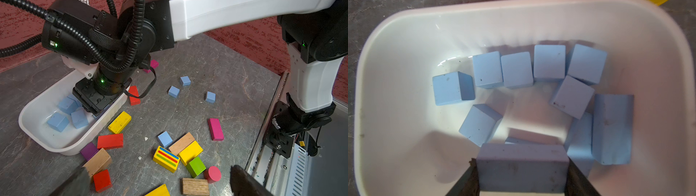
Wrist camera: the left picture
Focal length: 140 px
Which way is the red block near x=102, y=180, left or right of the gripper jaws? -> left
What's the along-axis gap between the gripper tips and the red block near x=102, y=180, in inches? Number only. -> 4.8
